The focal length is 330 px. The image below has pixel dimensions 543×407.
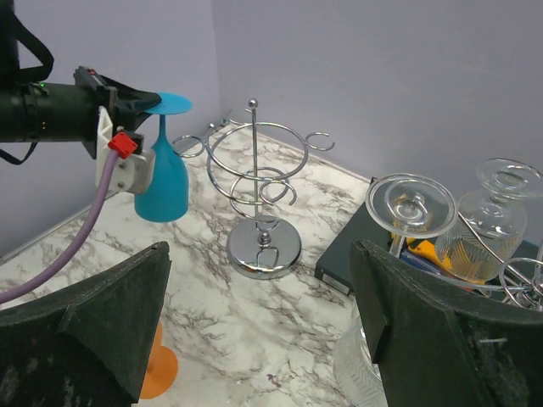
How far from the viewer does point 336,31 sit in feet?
2.191

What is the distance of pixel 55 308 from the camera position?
0.256 feet

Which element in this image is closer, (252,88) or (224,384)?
(224,384)

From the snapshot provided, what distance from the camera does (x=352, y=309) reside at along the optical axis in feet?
1.848

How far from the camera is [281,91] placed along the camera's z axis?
32.80 inches

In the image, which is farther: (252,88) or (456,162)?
(252,88)

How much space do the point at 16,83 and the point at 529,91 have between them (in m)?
0.685

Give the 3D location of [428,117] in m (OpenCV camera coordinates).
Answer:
(0.305, -0.174, 0.650)

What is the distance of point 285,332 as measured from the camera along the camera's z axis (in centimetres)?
53.5

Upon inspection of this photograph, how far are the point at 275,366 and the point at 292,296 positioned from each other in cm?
12.3

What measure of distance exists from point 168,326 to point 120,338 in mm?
479

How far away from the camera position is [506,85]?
0.544m

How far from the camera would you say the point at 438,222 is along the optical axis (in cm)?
25.6

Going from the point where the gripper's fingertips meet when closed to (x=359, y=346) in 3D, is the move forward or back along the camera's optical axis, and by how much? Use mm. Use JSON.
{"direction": "forward", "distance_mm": 80}

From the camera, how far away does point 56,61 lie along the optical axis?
1.941 ft

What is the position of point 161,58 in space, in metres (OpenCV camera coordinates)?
(-0.260, -0.340, 0.764)

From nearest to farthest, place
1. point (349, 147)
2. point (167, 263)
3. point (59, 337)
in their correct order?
1. point (59, 337)
2. point (167, 263)
3. point (349, 147)

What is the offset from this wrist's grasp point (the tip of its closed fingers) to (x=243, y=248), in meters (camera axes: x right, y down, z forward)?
(-0.051, 0.060, 0.482)

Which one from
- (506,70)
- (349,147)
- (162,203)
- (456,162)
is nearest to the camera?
(162,203)

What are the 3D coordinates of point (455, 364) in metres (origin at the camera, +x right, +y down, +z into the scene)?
(0.036, 0.032, 0.066)

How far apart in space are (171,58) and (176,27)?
67 millimetres

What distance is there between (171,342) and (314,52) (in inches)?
25.02

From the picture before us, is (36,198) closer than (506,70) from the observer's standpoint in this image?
No

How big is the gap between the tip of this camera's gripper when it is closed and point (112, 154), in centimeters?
18.5

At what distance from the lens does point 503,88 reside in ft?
1.804

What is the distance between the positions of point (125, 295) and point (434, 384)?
0.089 meters

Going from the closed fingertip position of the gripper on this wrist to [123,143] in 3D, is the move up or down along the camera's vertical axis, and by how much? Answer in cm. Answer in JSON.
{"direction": "up", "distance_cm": 7.1}
